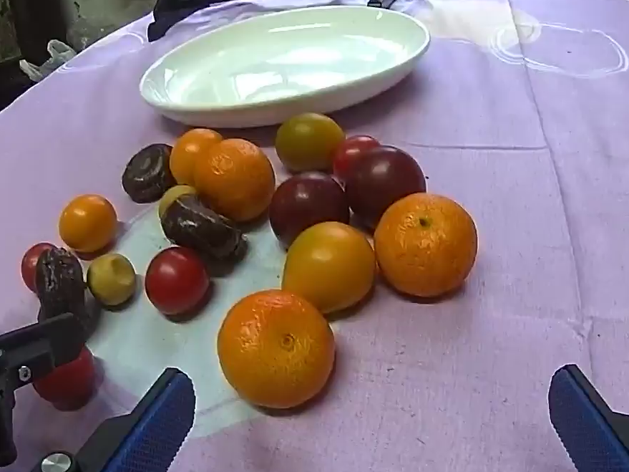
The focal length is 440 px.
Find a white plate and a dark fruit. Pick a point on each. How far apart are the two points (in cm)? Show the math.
White plate: at (262, 70), depth ≈ 38.3 cm
Dark fruit: at (305, 200), depth ≈ 19.8 cm
Gap in the image plane ≈ 16.2 cm
Depth gap = 38.3 - 19.8 = 18.5 cm
Straight-line distance = √(gap in the image plane² + depth gap²) = √(16.2² + 18.5²) = 24.6 cm
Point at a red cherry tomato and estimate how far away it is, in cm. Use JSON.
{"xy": [27, 261], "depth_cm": 19.0}
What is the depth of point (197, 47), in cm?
40.2
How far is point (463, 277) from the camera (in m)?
0.180
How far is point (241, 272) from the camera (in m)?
0.209
